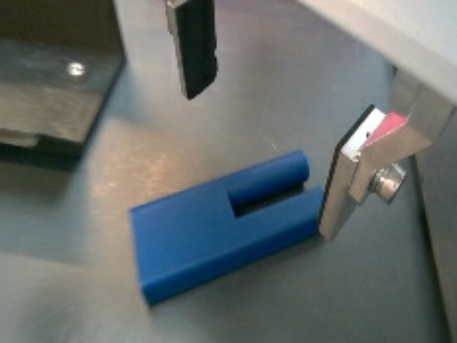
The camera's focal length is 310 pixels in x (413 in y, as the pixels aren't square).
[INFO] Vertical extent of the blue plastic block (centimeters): 1.5
